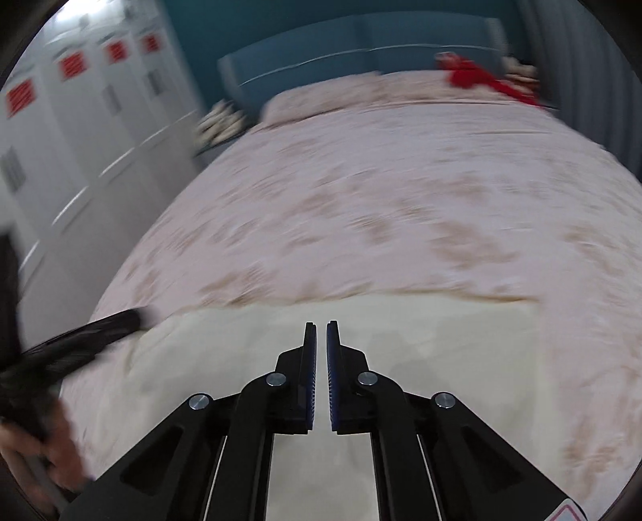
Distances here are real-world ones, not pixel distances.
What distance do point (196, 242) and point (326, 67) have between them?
4.603ft

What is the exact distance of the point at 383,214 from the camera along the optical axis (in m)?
0.403

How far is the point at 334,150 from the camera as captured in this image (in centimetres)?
67.6

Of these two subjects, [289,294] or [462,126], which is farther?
[462,126]

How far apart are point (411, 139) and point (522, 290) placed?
1.799ft

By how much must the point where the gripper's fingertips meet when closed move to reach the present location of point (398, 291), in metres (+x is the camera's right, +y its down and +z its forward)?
(0.090, -0.010, 0.163)

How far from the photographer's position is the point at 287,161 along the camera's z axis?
71.3 centimetres

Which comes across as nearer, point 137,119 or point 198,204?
point 198,204

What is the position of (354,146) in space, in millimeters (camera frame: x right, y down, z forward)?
(93, -363, 664)

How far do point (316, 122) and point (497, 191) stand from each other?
0.919 metres

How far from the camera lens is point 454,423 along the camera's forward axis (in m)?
0.054

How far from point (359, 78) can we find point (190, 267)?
1.294 m

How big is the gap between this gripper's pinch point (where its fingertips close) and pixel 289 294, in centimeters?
21.7

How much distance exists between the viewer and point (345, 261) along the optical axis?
0.353 meters

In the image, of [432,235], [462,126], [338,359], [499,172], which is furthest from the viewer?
[462,126]

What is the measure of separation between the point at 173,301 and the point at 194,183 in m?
0.670

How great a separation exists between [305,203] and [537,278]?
1.436ft

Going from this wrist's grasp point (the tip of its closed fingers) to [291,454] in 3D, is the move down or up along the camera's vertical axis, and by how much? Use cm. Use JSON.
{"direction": "down", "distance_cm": 12.6}

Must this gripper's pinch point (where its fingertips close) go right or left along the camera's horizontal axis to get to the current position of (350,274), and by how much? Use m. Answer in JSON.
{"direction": "right", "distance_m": 0.035}

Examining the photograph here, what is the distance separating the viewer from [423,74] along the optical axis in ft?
3.117

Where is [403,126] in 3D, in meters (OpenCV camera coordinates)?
(0.271, -0.483, 0.711)

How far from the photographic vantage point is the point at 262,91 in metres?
1.322

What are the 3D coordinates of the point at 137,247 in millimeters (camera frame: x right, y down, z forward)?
(-582, -71, 622)

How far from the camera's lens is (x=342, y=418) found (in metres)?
0.064

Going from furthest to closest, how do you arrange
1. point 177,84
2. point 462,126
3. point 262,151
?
1. point 177,84
2. point 262,151
3. point 462,126

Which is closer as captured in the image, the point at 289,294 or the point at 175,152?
the point at 289,294

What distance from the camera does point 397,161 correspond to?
53.3cm
